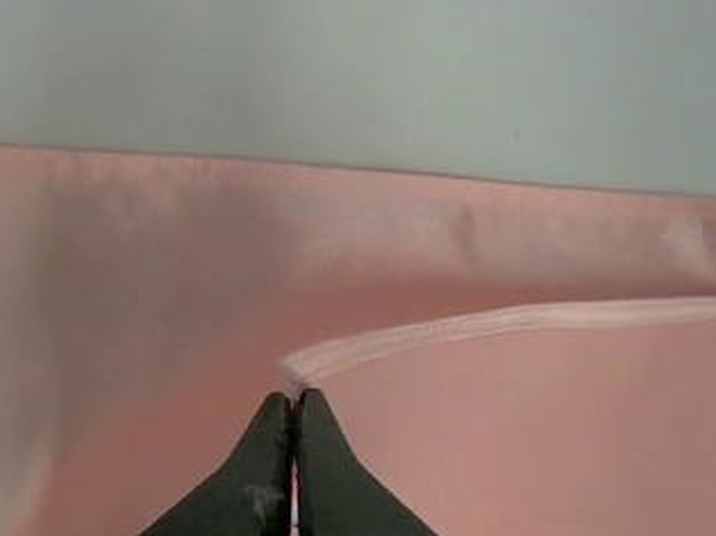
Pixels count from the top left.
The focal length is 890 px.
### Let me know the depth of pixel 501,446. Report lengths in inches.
10.7

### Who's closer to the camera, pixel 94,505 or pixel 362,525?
pixel 362,525

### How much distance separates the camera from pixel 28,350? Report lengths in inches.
8.4

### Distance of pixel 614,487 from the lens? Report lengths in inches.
11.5

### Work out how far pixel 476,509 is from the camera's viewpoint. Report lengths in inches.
10.6

